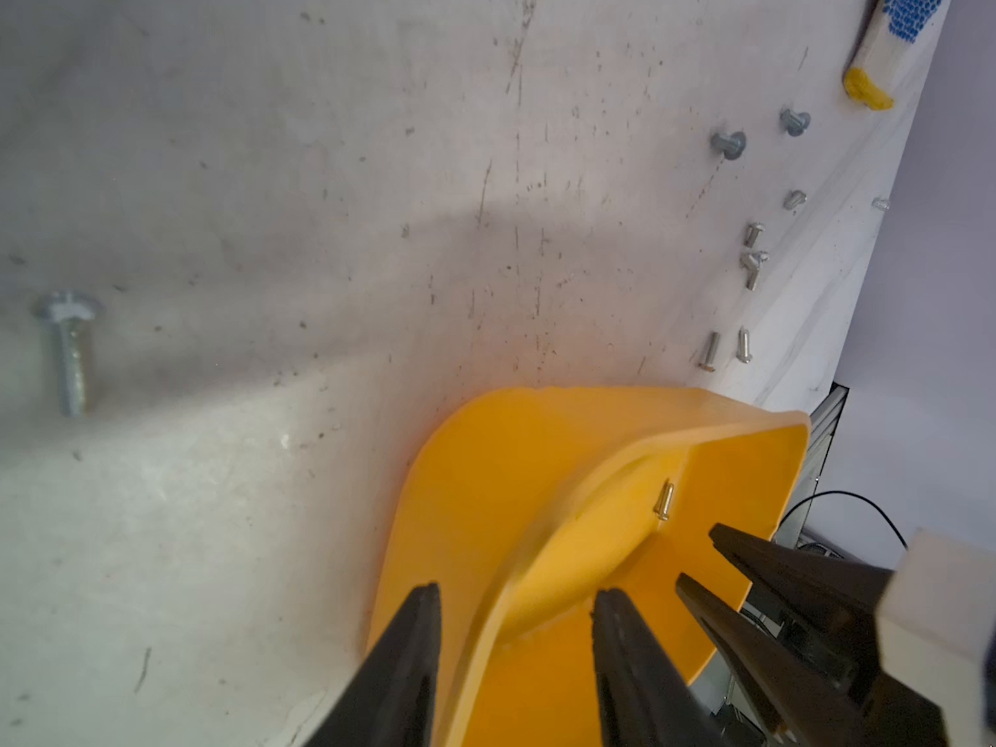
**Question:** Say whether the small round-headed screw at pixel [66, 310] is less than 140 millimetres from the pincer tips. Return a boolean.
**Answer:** True

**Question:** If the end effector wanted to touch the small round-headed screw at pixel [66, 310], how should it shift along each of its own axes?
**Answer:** Left 84 millimetres, up 60 millimetres, forward 14 millimetres

